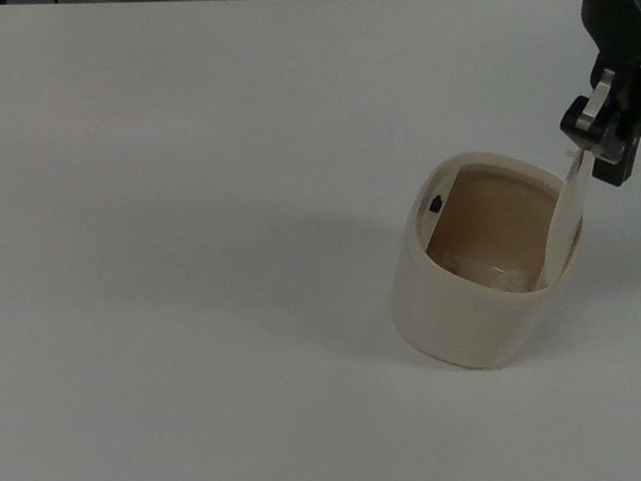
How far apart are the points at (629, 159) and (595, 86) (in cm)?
9.6
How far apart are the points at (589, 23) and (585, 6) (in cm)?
1.0
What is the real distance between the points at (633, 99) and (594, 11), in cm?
6.9
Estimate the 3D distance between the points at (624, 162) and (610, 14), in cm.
13.0
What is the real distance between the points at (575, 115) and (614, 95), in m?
0.03
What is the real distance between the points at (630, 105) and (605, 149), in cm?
3.1
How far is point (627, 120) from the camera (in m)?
0.67
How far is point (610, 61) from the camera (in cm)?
62.3
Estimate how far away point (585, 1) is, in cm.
62.3
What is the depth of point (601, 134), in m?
0.64
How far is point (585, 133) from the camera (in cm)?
64.5
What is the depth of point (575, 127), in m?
0.64
